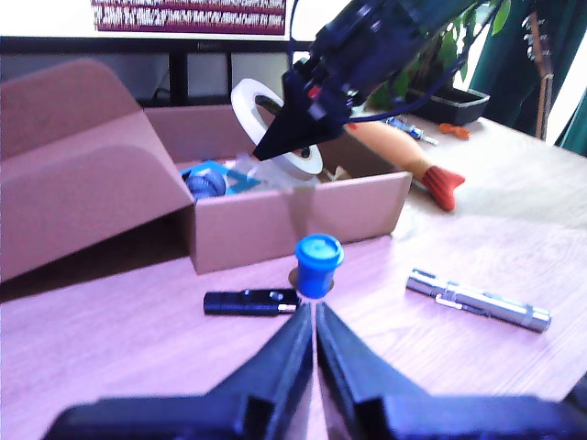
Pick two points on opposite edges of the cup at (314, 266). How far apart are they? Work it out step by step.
Real size ≈ 3.0 cm
Opposite edges: (298, 266), (338, 266)
Apparent size = 338 - 298 = 40 px
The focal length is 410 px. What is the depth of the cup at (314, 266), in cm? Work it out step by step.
Distance from the camera = focal length · real size / apparent size = 410 · 3.0 / 40 = 30.8 cm
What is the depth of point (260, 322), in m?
0.300
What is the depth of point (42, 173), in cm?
25.2
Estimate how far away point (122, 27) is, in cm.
46.9
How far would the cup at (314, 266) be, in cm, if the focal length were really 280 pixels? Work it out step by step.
Distance from the camera = focal length · real size / apparent size = 280 · 3.0 / 40 = 21.0 cm
